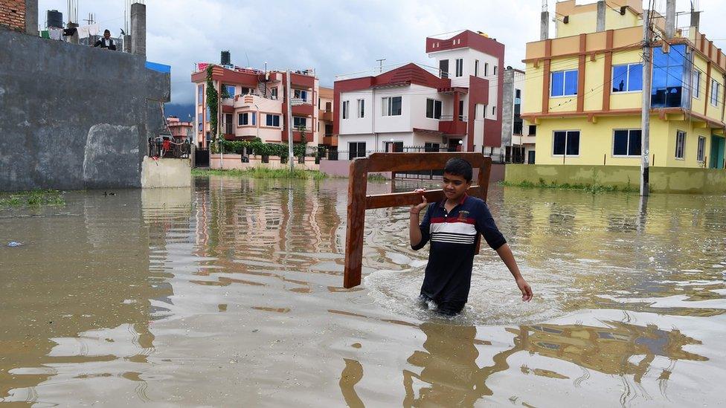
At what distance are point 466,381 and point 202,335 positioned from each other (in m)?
1.96

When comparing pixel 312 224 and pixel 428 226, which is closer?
pixel 428 226

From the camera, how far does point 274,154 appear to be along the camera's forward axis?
175ft

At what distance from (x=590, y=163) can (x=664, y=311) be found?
26346mm

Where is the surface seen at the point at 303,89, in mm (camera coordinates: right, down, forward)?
(-6189, -11839, 59656)

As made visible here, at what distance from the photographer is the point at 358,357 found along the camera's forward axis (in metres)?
3.92

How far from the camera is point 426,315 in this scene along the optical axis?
4938 mm

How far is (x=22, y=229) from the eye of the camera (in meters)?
9.35

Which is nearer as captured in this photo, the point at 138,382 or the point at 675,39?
the point at 138,382

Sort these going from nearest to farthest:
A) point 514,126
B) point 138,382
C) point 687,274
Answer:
1. point 138,382
2. point 687,274
3. point 514,126

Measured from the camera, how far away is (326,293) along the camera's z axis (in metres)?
5.71

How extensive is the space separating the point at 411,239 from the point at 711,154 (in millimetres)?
35295

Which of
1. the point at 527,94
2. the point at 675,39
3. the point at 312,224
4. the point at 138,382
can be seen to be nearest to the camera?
the point at 138,382

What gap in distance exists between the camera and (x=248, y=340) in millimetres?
4184

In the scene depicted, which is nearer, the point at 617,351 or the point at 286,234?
the point at 617,351

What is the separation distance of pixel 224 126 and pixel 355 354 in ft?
179

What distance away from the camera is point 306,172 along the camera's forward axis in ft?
119

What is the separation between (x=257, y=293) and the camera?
5.58 m

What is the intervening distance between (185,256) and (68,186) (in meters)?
12.9

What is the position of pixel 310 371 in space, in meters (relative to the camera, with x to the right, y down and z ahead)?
(-0.33, 1.06, 3.65)

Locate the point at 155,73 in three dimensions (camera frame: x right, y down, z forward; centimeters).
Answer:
(-740, -463, 2053)

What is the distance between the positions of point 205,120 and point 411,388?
5698cm

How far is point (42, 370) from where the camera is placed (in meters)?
3.54
